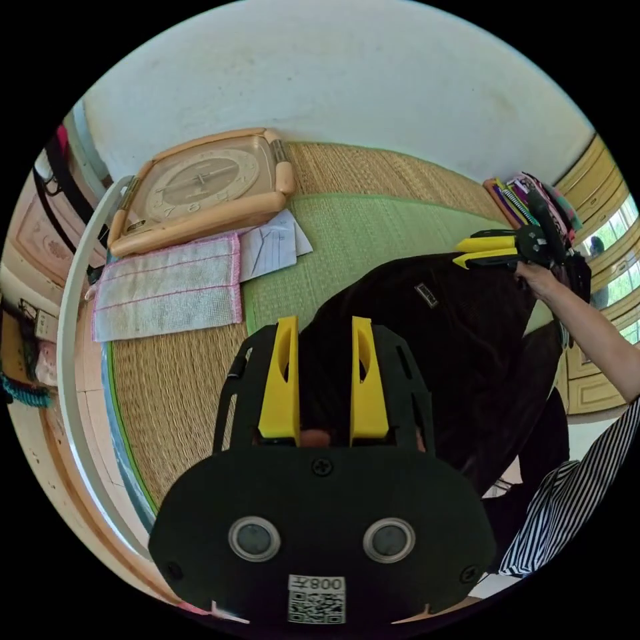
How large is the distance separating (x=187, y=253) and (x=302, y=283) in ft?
0.696

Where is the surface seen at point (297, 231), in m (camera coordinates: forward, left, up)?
(0.311, 0.044, 0.171)

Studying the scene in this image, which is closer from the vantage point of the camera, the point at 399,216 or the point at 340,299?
the point at 340,299

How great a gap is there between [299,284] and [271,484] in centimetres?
27.6

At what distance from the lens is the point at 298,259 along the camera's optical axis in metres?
0.304

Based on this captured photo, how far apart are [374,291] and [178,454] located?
1.339 ft

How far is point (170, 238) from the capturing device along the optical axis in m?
0.224

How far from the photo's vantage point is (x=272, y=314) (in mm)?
272

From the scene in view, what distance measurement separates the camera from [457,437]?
0.238 meters

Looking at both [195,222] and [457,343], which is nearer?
[195,222]

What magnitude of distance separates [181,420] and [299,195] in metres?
0.473

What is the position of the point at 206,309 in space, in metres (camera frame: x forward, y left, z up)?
(0.243, 0.169, 0.025)

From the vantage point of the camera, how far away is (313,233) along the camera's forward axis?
32.4 cm

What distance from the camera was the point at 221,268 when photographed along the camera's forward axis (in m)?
0.260

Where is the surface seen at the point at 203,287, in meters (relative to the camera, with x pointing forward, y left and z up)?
(0.246, 0.178, 0.058)

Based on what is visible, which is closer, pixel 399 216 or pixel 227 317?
pixel 227 317

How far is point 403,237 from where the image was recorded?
0.363 meters

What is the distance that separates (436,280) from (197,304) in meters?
0.428

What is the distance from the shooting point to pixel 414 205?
408 mm

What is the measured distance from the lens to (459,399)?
0.260m

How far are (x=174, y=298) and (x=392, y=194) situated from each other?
54.1cm
